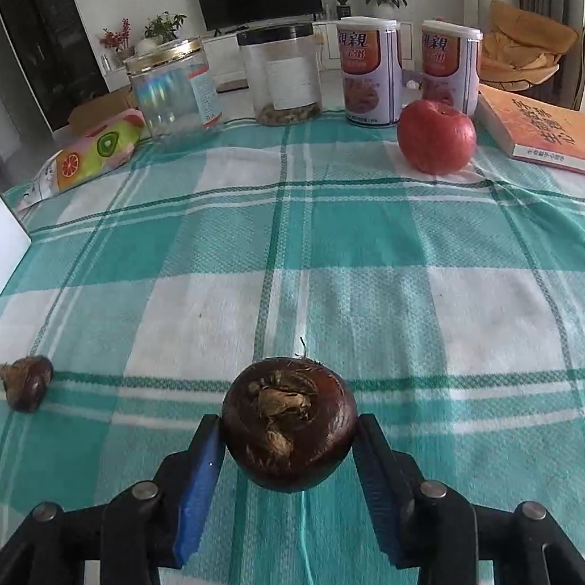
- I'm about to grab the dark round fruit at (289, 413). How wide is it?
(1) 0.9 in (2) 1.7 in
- 2
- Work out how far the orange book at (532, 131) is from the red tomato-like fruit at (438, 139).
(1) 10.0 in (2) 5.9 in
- 2
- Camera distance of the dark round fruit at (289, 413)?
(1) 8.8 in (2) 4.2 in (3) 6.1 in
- 2
